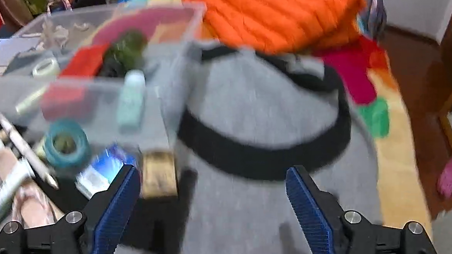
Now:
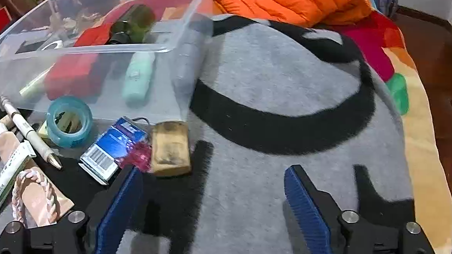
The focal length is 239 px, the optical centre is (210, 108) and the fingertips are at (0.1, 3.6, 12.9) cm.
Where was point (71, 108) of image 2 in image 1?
[66, 130]
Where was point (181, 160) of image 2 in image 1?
[169, 186]
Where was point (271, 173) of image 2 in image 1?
[250, 197]
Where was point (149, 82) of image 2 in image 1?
[140, 108]
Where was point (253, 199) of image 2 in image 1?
[234, 220]
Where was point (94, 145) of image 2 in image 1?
[89, 168]
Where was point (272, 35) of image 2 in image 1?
[256, 66]
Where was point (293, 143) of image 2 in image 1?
[271, 171]
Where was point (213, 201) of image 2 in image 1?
[197, 222]
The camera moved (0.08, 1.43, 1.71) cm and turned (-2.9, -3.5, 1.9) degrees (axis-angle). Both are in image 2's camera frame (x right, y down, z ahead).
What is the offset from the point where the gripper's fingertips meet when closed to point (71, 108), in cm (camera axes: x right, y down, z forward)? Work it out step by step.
In image 1: (66, 130)
Lens distortion: too large to triangulate
Estimated depth ≈ 17.0 cm
Right of the camera ≈ -11.3 cm
Down from the camera ≈ -0.1 cm
From the fingertips = (right, down, depth) − fingertips = (-11.3, -0.1, 17.0) − (0.1, 3.6, 12.9) = (-11.4, -3.7, 4.1) cm
If I closed now, would that point be between the fingertips? no
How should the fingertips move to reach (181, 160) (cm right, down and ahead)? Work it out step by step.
In image 1: (169, 186)
Lens distortion: too large to triangulate
Estimated depth ≈ 14.6 cm
Right of the camera = (x − centre x) × depth ÷ focal length = (181 − 210) × 14.6 ÷ 239 = -1.8 cm
Down from the camera = (y − centre y) × depth ÷ focal length = (160 − 108) × 14.6 ÷ 239 = 3.2 cm
From the fingertips = (right, down, depth) − fingertips = (-1.8, 3.2, 14.6) − (0.1, 3.6, 12.9) = (-1.9, -0.4, 1.7) cm
If I closed now, would that point be between the fingertips? no
